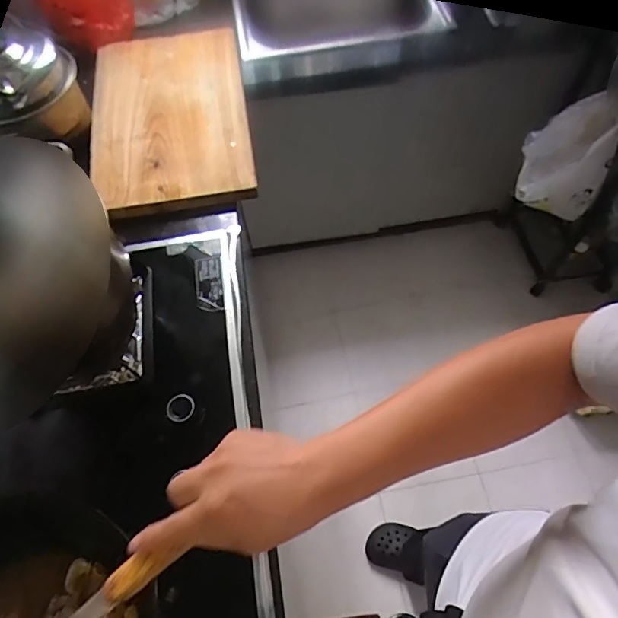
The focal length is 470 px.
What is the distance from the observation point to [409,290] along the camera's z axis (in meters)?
1.754

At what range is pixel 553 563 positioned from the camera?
1.136ft

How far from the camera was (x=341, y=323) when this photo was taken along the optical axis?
174.7cm

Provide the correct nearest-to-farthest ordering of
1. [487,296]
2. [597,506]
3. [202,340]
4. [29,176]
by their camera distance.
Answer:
[597,506]
[29,176]
[202,340]
[487,296]

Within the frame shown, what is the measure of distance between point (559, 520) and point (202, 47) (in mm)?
1101

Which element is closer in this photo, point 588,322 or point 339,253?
point 588,322

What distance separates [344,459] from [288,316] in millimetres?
1368

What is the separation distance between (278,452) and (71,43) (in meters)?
1.066

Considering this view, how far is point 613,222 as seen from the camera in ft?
4.256

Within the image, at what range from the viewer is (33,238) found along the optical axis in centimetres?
59.5

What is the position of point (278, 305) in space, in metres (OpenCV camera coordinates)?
(-0.110, -0.013, 1.719)

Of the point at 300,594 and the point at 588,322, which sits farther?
the point at 300,594

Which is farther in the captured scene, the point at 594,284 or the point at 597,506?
the point at 594,284

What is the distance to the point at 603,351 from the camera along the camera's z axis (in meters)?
0.345

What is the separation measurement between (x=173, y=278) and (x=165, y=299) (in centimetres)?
4.4

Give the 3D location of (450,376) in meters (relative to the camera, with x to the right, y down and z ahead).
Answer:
(0.117, 0.056, 0.386)

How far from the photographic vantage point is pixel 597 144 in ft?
3.910

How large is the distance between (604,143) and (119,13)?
1.192 metres

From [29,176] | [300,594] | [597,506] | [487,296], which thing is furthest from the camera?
[487,296]

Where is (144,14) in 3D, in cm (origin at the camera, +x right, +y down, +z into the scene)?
(-38.9, -69.8, 111.2)

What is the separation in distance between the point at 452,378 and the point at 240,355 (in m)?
0.439

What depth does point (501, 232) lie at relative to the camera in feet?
5.430

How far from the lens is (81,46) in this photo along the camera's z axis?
40.18 inches
